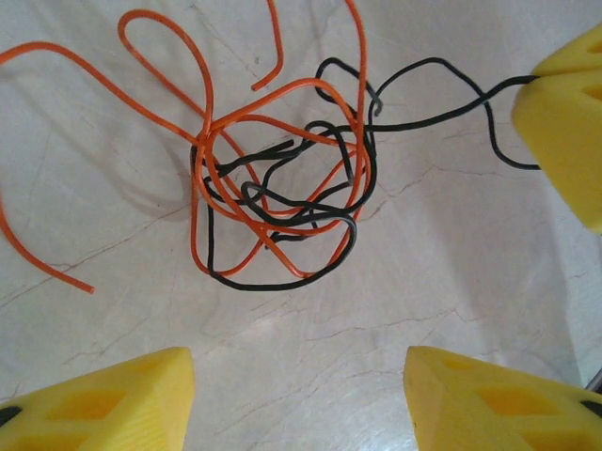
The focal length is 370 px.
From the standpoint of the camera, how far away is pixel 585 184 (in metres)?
0.08

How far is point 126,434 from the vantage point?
0.198ft

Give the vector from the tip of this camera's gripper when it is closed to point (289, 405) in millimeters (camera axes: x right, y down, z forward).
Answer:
(-4, 41, 64)

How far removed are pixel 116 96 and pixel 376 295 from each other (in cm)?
13.7

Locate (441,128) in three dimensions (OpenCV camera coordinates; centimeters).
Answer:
(7.7, -5.2, 19.5)

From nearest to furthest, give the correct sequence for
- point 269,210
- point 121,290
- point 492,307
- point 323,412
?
point 121,290 → point 269,210 → point 323,412 → point 492,307

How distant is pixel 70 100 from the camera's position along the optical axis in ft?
0.34

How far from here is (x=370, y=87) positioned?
164mm

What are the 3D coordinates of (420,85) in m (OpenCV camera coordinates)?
(0.063, -0.071, 0.183)

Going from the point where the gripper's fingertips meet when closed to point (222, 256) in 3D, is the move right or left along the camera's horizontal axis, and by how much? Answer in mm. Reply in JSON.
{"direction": "left", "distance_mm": 27}

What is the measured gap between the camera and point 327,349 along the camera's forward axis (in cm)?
16.6

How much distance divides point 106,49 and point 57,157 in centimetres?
3.5

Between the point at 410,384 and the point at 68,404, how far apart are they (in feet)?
0.24

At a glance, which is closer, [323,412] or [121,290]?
[121,290]

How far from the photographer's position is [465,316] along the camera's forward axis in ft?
0.73

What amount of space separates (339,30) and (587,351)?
14.26 inches

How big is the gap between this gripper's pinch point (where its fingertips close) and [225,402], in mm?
64

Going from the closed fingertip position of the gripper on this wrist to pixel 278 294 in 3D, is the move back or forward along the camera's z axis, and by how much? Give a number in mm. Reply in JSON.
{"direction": "forward", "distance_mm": 57}

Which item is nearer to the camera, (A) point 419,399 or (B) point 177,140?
(A) point 419,399

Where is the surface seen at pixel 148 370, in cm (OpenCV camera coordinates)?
(-3.1, 3.0, 7.8)

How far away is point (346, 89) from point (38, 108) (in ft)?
0.37

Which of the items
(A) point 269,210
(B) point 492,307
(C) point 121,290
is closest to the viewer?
(C) point 121,290

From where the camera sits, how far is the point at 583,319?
322 millimetres

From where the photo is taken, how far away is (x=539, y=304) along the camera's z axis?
273mm

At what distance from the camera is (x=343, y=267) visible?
167 millimetres

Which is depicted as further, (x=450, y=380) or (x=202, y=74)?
(x=202, y=74)

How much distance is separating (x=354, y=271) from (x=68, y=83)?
129mm
